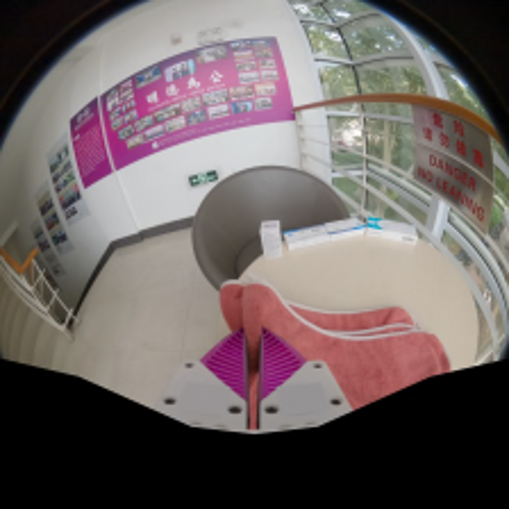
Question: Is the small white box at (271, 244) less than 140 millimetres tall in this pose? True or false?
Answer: true

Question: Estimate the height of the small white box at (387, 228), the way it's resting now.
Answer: I'd say 24 millimetres.

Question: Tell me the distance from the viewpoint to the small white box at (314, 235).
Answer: Somewhere near 488 millimetres.

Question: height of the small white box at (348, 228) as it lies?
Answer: Its top is 20 millimetres up.

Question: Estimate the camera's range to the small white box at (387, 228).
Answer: I'd say 449 millimetres.

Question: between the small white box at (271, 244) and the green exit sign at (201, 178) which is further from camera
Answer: The green exit sign, by depth.

